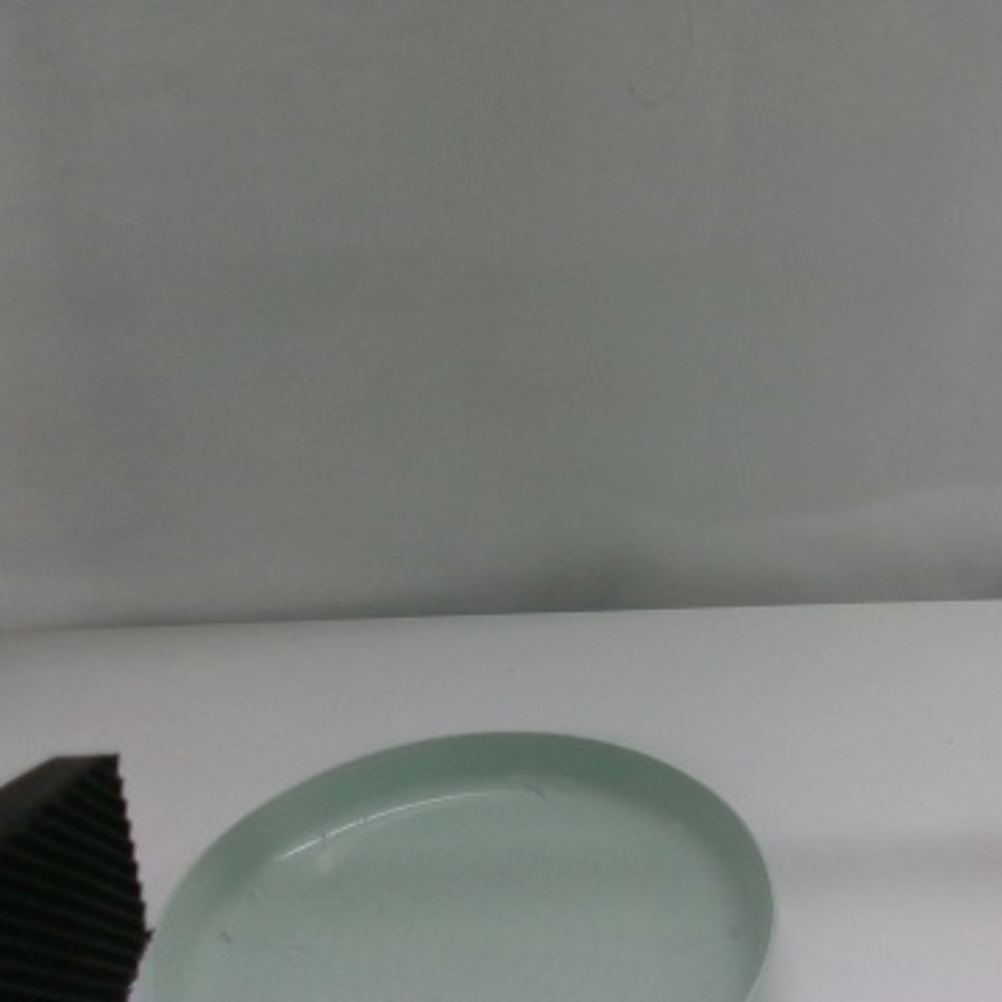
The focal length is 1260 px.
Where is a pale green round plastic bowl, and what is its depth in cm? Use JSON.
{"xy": [491, 867], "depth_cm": 42.6}
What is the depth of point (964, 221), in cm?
57.0
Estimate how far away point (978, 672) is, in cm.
54.7
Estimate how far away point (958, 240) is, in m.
0.57
